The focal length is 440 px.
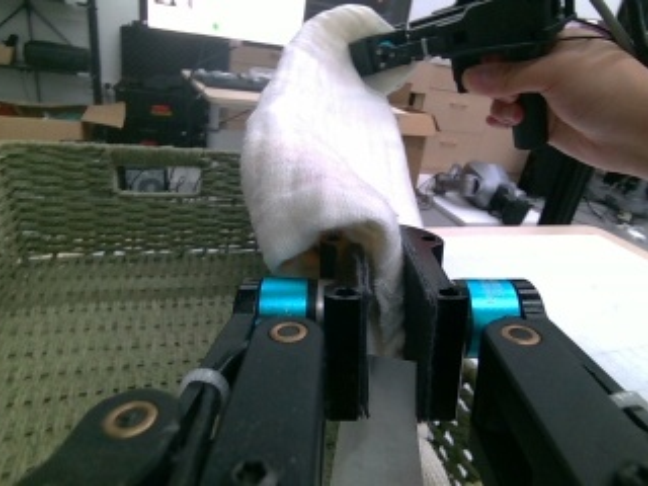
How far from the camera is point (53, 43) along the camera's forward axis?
2.542 meters

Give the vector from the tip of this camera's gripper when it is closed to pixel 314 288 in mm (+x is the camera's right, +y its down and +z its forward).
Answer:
(-14, 1, -27)

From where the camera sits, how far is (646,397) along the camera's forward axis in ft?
1.244

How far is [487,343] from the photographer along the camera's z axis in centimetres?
6.9

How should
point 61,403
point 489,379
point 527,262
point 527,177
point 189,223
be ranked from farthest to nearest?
1. point 527,177
2. point 527,262
3. point 189,223
4. point 61,403
5. point 489,379

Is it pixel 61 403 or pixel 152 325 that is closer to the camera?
pixel 61 403

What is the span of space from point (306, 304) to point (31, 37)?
326.7 cm

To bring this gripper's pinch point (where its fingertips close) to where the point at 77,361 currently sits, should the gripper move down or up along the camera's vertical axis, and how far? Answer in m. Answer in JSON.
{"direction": "down", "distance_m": 0.078}

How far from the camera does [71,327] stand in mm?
351

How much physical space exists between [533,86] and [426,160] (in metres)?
2.926

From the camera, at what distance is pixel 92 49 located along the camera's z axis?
260.4 cm

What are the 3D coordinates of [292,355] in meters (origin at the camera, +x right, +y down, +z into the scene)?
(-0.005, 0.017, 0.065)

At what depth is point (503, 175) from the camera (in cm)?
274.5

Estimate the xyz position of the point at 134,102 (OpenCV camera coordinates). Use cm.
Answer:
(-110.1, -82.1, 257.8)

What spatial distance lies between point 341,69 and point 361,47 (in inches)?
1.01

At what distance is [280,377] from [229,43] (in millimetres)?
1895

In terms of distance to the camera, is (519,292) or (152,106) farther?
(152,106)

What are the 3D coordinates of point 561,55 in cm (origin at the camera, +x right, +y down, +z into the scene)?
(14.6, -11.5, 26.3)

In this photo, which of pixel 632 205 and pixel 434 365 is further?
pixel 632 205

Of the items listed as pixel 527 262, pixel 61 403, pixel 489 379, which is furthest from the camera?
pixel 527 262

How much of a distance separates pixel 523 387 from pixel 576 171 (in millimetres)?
1711

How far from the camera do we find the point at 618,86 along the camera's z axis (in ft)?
0.828

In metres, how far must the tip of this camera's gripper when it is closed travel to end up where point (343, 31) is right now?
0.239

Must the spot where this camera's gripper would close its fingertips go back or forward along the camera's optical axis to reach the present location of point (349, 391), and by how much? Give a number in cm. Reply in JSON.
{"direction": "back", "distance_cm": 3.3}

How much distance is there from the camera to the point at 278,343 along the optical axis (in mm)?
68

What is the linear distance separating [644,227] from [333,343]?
149.93 inches

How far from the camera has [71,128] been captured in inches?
89.17
